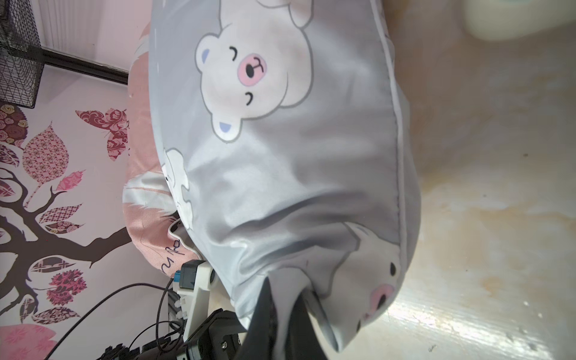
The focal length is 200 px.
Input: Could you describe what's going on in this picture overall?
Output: A gripper at the bottom of the view is pinching the end of a soft grey item printed with white cartoon bears, above a shiny beige surface. On the left there is a pink item, some black cables, and a wall decorated with a brown tree and patterned pink and red leaves.
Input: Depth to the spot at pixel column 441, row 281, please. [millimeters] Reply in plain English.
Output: It's about 173mm away.
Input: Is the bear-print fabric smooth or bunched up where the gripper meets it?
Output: Bunched up
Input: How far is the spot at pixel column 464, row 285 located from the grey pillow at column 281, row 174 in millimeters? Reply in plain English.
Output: That's roughly 180mm.
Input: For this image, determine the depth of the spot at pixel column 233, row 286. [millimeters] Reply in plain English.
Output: It's roughly 108mm from the lens.
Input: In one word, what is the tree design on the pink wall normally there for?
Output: Decoration
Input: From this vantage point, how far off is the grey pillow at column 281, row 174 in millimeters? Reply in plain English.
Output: Close to 98mm.
